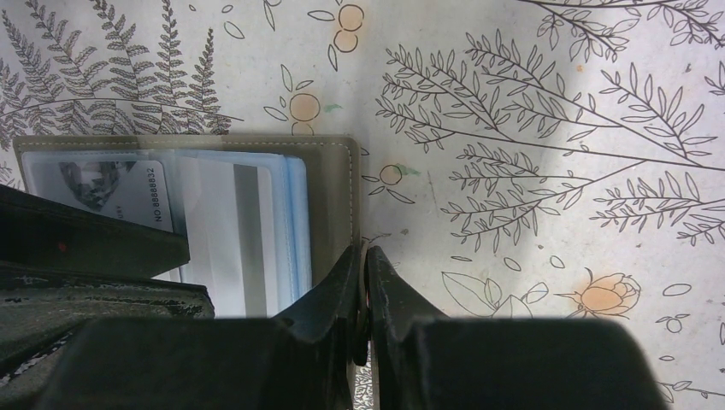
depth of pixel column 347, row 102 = 5.5 in
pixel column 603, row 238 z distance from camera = 5.1 in
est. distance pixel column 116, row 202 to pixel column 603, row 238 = 7.7 in
